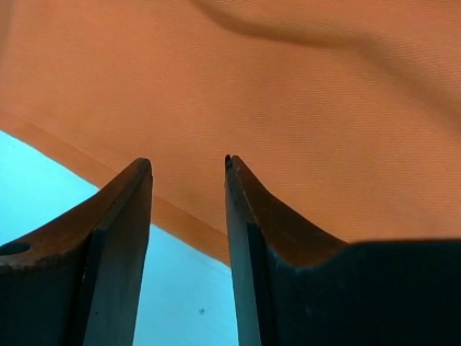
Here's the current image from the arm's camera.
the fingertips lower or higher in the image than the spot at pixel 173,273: higher
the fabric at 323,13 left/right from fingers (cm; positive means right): 6.8
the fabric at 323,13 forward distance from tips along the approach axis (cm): 10.1
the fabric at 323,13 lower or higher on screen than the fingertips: higher
